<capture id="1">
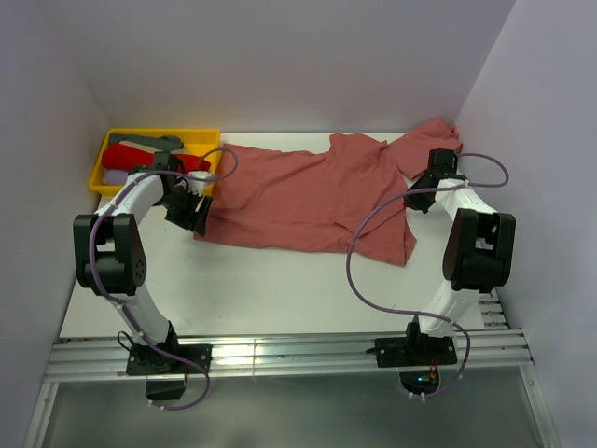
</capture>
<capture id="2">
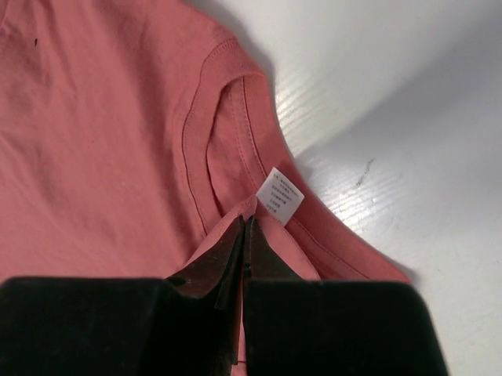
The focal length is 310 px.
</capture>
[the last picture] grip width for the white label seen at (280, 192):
0.026 metres
